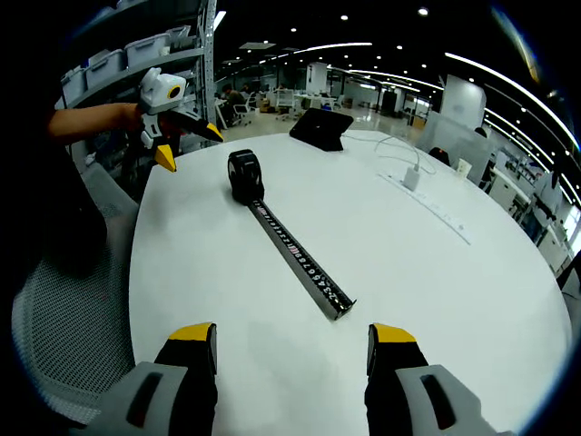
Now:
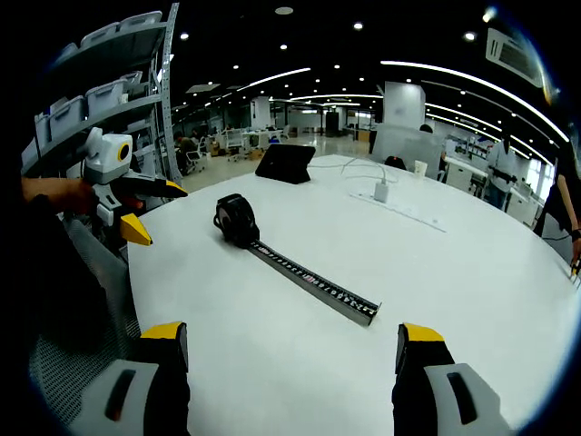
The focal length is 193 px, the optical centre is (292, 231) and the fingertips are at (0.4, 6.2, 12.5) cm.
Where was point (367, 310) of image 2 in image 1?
[338, 303]
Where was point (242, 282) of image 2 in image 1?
[233, 238]
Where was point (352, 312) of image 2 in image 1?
[323, 299]
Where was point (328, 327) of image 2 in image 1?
[296, 310]
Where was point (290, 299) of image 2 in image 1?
[268, 266]
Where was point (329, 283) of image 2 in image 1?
[311, 260]
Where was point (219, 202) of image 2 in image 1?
[230, 155]
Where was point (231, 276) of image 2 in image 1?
[225, 230]
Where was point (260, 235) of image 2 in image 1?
[264, 195]
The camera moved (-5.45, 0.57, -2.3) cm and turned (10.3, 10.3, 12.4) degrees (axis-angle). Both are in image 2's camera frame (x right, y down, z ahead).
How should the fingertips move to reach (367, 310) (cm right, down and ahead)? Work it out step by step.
Same point in image 1: (338, 303)
Lens distortion: too large to triangulate
Estimated depth ≈ 20.1 cm
Right of the camera ≈ 8.8 cm
Down from the camera ≈ 9.3 cm
Offset = (right, down, depth) - fingertips = (8.8, 9.3, 20.1) - (0.4, 6.2, 12.5) = (8.4, 3.1, 7.6) cm
Between the fingers? no
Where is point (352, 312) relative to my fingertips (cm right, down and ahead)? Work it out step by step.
Same point in image 1: (323, 299)
Lens distortion: too large to triangulate
Estimated depth ≈ 20.9 cm
Right of the camera ≈ 7.2 cm
Down from the camera ≈ 9.7 cm
Offset = (right, down, depth) - fingertips = (7.2, 9.7, 20.9) - (0.4, 6.2, 12.5) = (6.8, 3.5, 8.4) cm
Between the fingers? no
